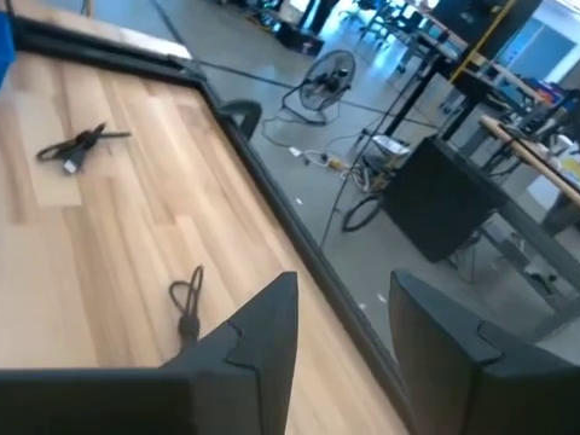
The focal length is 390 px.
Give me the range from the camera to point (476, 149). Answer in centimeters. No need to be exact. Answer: Point (476, 149) sits 254 cm from the camera.
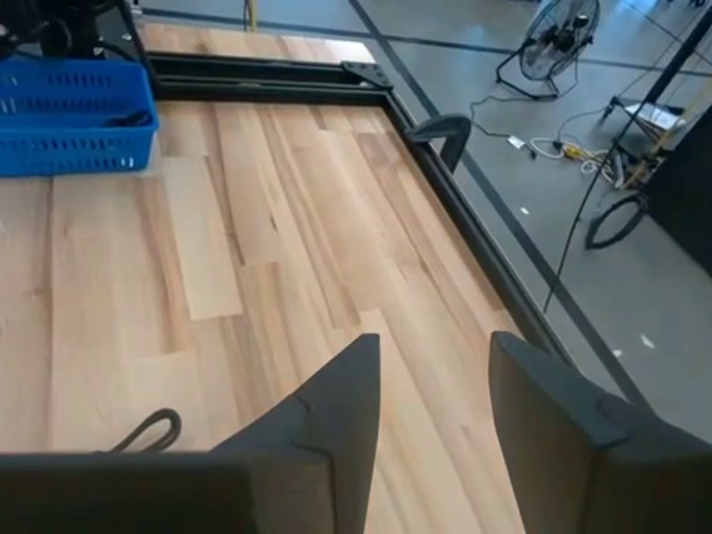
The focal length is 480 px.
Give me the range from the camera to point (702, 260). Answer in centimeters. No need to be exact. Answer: Point (702, 260) sits 206 cm from the camera.
